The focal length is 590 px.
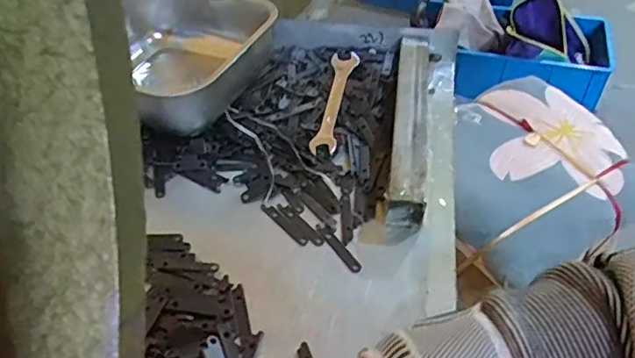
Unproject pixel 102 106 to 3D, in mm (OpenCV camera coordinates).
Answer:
(-38, -13, 105)

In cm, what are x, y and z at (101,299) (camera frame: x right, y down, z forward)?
(-4.3, 2.4, 11.9)

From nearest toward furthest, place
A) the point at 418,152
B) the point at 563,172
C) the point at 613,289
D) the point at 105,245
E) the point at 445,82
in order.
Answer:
the point at 105,245, the point at 613,289, the point at 418,152, the point at 445,82, the point at 563,172

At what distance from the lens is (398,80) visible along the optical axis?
0.58 metres

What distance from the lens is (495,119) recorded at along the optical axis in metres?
0.97

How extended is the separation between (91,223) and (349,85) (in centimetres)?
49.9

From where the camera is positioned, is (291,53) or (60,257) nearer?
(60,257)

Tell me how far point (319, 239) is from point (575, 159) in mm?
600

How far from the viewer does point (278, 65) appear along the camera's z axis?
2.086 ft

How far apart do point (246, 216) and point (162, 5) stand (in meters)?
0.29

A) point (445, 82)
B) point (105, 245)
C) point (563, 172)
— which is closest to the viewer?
point (105, 245)

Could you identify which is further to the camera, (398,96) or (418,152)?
(398,96)

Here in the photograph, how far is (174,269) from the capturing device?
0.45 meters

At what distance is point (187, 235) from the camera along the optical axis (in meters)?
0.47

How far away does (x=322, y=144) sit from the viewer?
541 millimetres

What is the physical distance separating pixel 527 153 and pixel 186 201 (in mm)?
590

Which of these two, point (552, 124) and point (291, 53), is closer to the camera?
point (291, 53)

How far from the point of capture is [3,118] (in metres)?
0.11

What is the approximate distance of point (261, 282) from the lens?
0.45 meters

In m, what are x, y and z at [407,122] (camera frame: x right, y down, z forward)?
(0.080, -0.051, 0.532)

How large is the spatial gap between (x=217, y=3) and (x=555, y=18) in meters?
1.49

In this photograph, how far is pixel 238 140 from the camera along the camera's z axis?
21.34 inches

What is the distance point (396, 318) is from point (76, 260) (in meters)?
0.33
